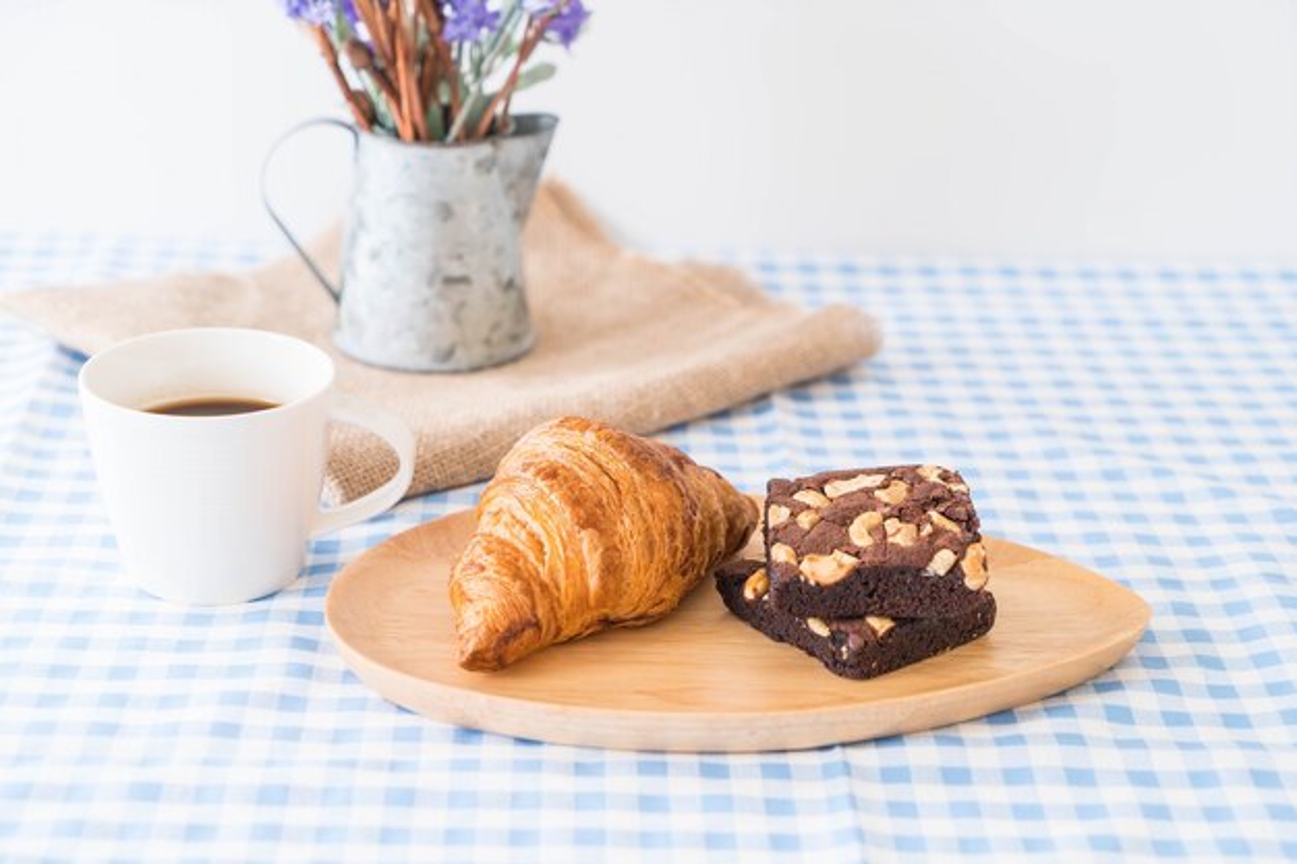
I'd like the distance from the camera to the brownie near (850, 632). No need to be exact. ~91 cm
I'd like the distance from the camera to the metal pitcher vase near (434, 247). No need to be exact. ~117 cm
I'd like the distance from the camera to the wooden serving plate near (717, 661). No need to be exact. ~93 cm
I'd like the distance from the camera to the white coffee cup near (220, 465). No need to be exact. ~94 cm
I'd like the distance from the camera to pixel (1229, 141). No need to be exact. ~140 cm
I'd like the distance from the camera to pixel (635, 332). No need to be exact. ~126 cm
